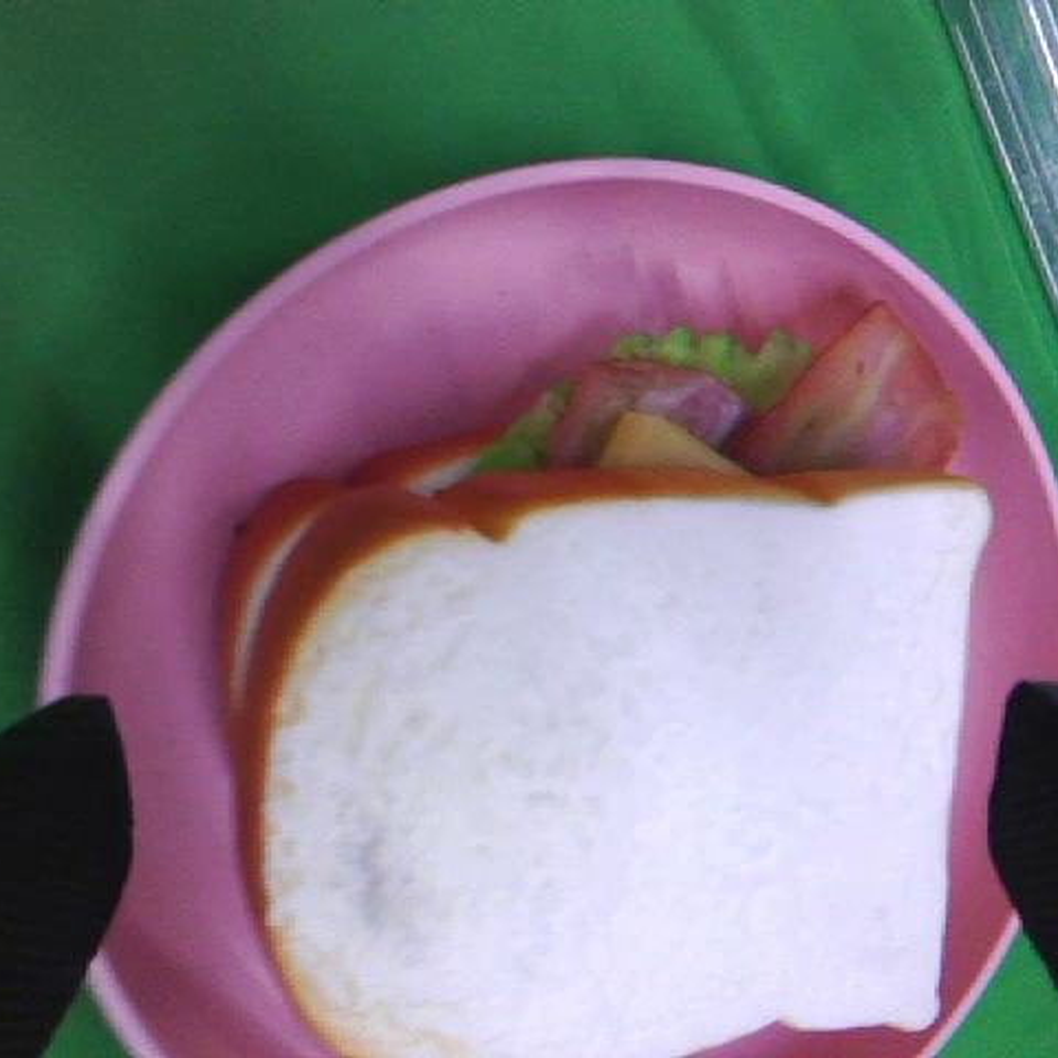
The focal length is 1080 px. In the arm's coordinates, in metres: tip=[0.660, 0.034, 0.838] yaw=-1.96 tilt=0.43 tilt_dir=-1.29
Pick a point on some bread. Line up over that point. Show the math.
Bread: at (596, 743)
Spot straight below the gripper: (442, 650)
Offset right in the picture ≈ 0.025 m
Offset up in the picture ≈ -0.017 m
Picture right, in the arm's axes = (cos(yaw), sin(yaw)) = (cos(-1.96), sin(-1.96)) = (-0.379, -0.925)
Picture up, in the arm's axes = (-sin(yaw), cos(yaw)) = (0.925, -0.379)
Move = offset right · picture right + offset up · picture up = 0.025 · (-0.379, -0.925) + (-0.017) · (0.925, -0.379) = (-0.025, -0.017) m
Goal = tip + move = (0.660, 0.034) + (-0.025, -0.017) = (0.635, 0.017) m
Distance to move = √((-0.025)² + (-0.017)²) = 0.030 m
Lined up before the move (within 0.02 m)? 0.030 ≥ 0.02, so no
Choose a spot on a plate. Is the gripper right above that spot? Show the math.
Plate: at (435, 318)
Spot straight below the gripper: (442, 650)
Offset right in the picture ≈ 0.009 m
Offset up in the picture ≈ 0.052 m
Picture right, in the arm's axes = (cos(yaw), sin(yaw)) = (cos(-1.96), sin(-1.96)) = (-0.379, -0.925)
Picture up, in the arm's axes = (-sin(yaw), cos(yaw)) = (0.925, -0.379)
Move = offset right · picture right + offset up · picture up = 0.009 · (-0.379, -0.925) + 0.052 · (0.925, -0.379) = (0.045, -0.028) m
Goal = tip + move = (0.660, 0.034) + (0.045, -0.028) = (0.705, 0.006) m
Distance to move = √(0.045² + (-0.028)²) = 0.053 m
Lined up (within 0.02 m)? 0.053 ≥ 0.02, so no
